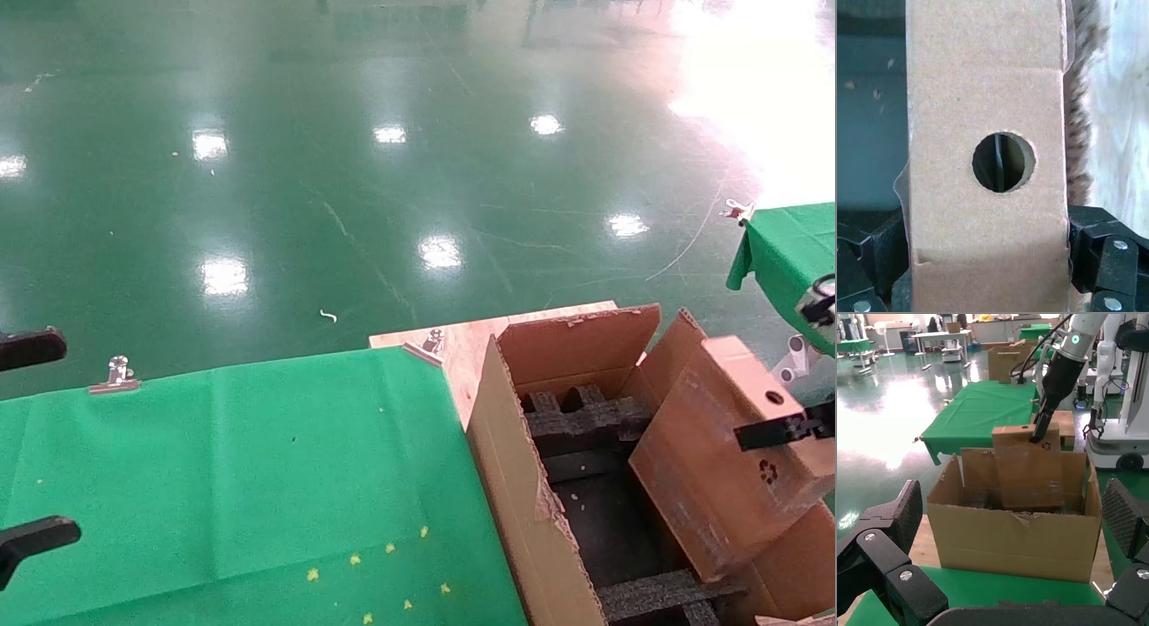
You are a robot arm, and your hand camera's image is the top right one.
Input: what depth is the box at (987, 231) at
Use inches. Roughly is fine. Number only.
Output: 5
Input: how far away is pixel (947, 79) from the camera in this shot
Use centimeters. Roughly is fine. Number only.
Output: 12
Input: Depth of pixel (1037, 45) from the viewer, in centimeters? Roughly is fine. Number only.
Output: 13
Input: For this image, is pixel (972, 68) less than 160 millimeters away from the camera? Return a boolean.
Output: True
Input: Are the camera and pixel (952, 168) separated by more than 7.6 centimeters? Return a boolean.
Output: True
